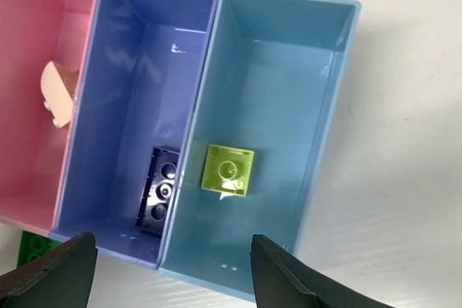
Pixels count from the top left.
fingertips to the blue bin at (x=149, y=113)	16.6 centimeters.
